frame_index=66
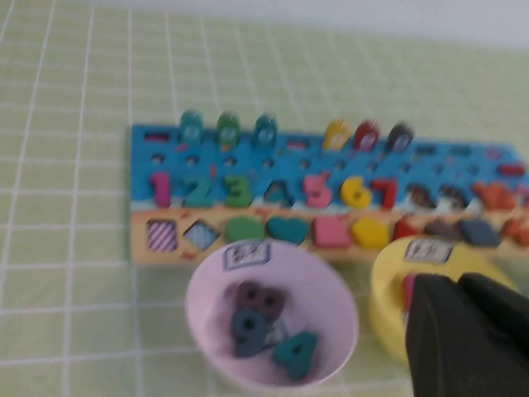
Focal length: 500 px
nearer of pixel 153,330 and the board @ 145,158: pixel 153,330
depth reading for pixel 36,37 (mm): 627
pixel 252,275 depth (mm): 404
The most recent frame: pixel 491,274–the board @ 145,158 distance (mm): 332
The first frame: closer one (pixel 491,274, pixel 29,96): pixel 491,274
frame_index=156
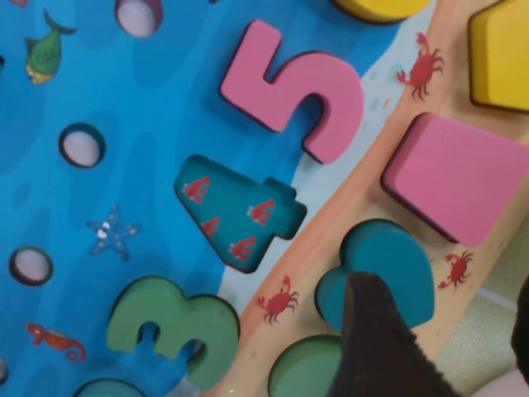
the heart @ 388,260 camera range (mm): 145
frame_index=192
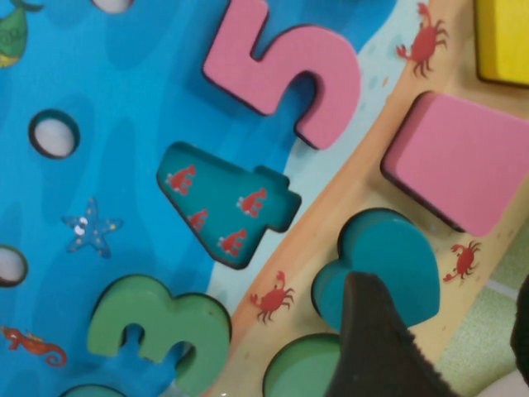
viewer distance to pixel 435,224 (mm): 141
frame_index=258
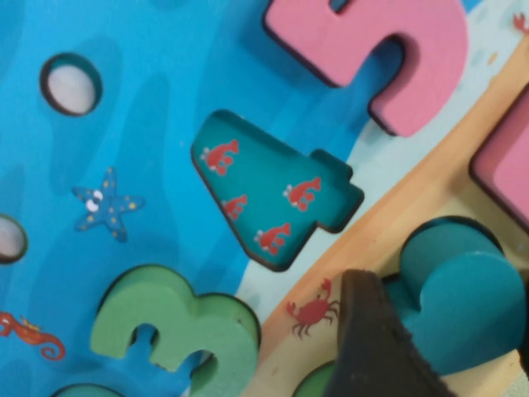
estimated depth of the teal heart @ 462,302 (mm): 106
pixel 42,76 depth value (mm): 101
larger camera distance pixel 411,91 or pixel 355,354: pixel 411,91
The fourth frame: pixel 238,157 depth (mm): 110
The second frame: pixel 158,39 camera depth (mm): 133
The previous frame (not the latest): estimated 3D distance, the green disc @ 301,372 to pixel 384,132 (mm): 71
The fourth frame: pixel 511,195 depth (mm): 104
